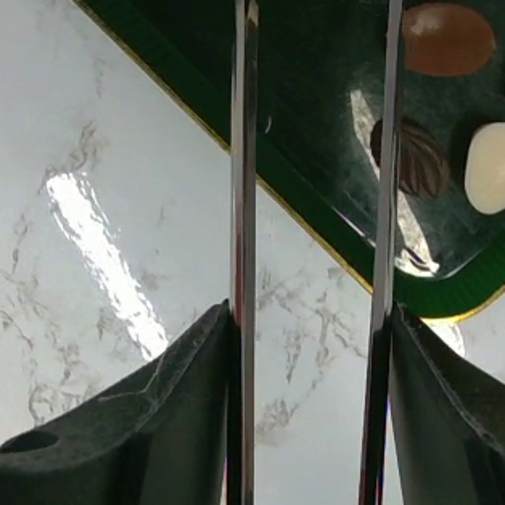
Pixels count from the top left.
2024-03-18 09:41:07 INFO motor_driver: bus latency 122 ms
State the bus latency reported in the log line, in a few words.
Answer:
122 ms
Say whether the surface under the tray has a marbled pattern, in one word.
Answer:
Yes
The chocolate at (451, 39) width in mm?
Answer:
31
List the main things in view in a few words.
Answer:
Gripper fingers, green tray, candy-like pieces, marbled surface
distance camera the chocolate at (451, 39)
(Unit: mm)
Answer:
219
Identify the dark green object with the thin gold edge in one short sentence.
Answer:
It is a tray.
